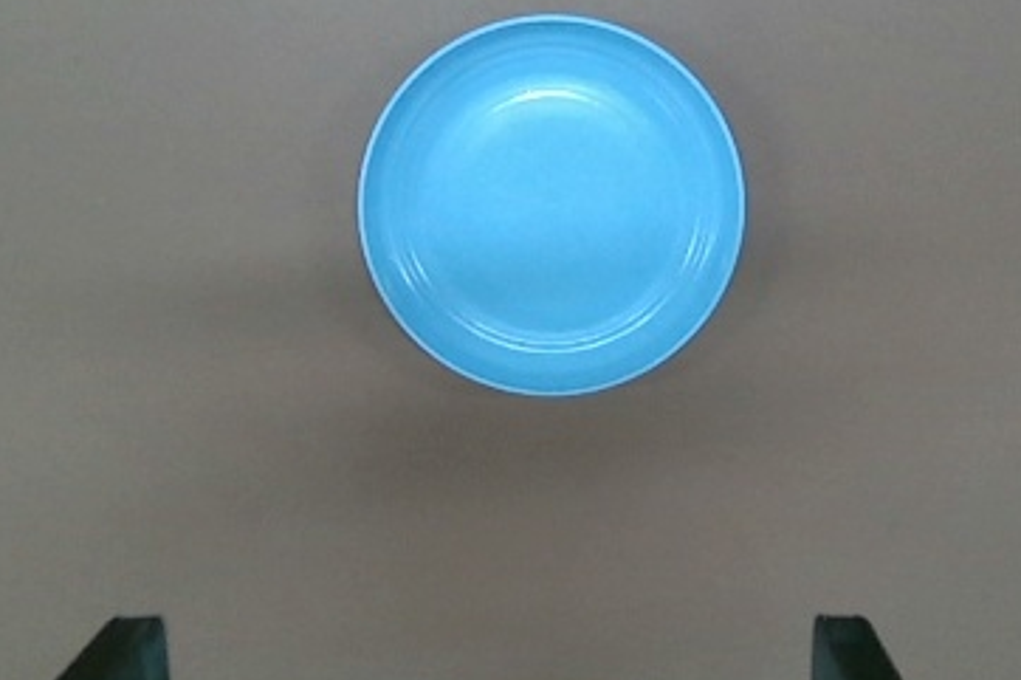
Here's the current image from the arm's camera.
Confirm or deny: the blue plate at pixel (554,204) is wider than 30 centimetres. No
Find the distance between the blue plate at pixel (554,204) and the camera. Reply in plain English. Along the camera's viewing axis, the blue plate at pixel (554,204) is 0.577 metres out.
